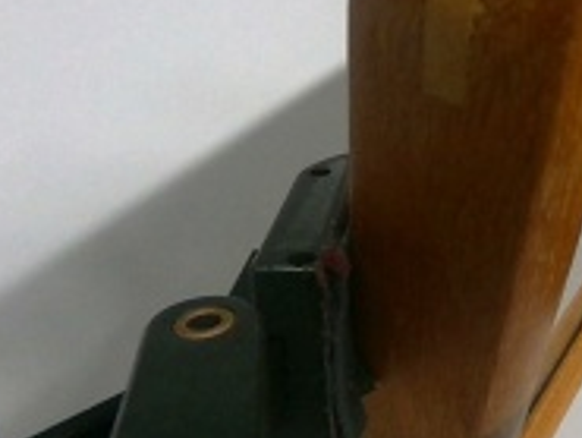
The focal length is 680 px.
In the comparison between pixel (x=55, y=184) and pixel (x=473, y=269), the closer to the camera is pixel (x=473, y=269).
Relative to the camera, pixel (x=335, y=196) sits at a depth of 8.9 cm.
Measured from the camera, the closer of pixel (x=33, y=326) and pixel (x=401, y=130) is pixel (x=401, y=130).
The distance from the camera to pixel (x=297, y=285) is 7.4 cm.
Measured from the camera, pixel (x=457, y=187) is 6.5 cm away.
